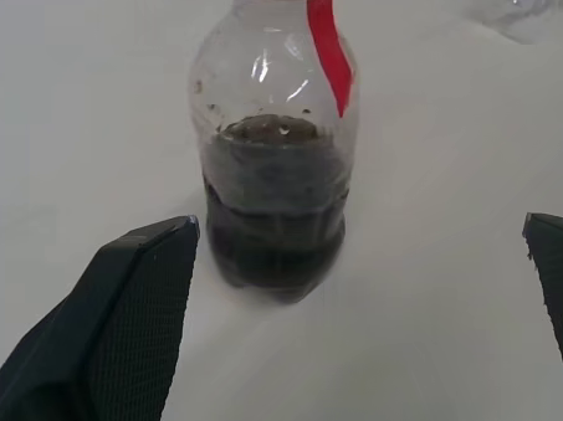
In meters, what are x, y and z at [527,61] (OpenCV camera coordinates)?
(0.190, -0.116, 0.360)

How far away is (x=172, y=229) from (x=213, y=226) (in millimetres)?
120

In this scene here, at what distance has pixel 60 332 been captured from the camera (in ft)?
0.213

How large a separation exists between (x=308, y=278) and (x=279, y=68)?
0.324 ft

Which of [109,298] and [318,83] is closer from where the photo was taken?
[109,298]

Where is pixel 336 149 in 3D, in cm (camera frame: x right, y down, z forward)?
(2.0, -2.2, 17.7)

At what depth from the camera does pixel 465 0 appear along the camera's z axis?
0.421 metres

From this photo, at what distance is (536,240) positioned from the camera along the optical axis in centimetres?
9.5

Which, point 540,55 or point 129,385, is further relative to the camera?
point 540,55

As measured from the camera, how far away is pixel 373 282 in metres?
0.233

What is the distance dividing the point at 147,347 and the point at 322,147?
108 millimetres

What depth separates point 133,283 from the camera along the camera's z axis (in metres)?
0.073

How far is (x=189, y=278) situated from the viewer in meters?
0.101

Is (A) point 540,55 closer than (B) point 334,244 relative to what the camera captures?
No

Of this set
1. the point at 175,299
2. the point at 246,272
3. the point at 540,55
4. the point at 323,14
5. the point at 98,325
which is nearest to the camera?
the point at 98,325

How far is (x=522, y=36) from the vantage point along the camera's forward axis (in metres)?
0.383

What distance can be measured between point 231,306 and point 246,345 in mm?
20

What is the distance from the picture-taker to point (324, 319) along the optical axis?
0.221m

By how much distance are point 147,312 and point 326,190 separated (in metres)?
0.117

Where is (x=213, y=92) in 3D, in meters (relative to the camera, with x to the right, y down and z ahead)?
(-0.023, -0.040, 0.167)

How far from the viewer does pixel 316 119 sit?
166 mm

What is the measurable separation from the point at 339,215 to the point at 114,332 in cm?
15.5

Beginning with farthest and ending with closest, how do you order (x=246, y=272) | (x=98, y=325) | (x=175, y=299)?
(x=246, y=272)
(x=175, y=299)
(x=98, y=325)
